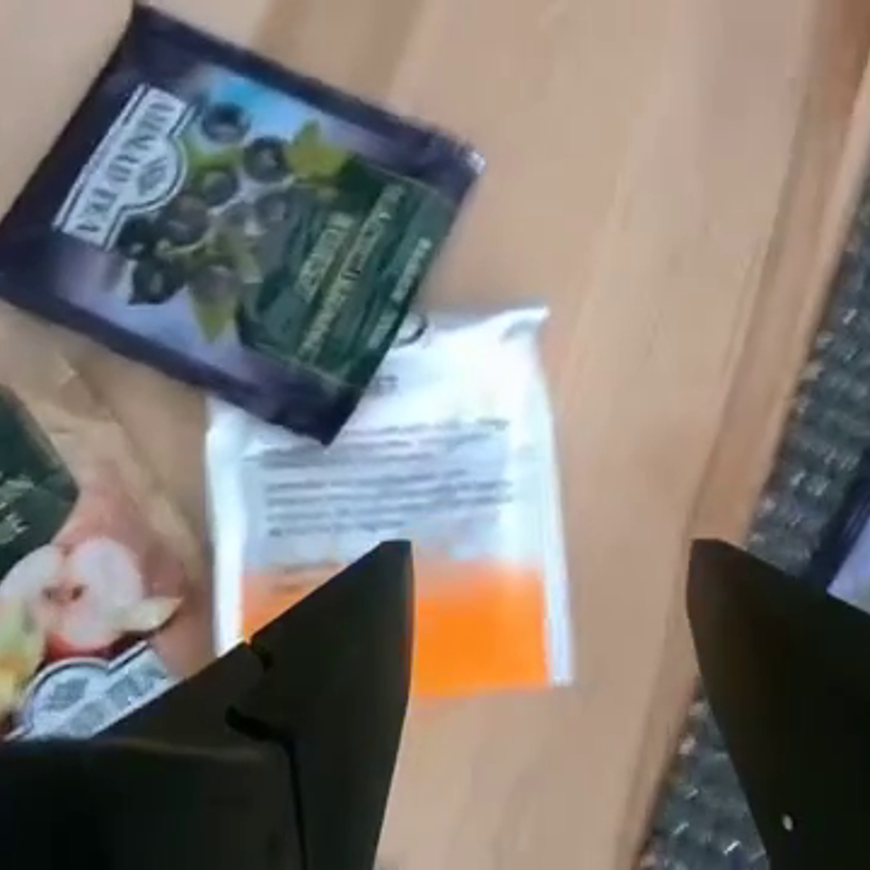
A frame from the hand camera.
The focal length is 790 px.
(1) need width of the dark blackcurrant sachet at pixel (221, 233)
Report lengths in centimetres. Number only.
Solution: 7.3
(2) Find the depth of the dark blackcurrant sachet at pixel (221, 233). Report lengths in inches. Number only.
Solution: 5.8
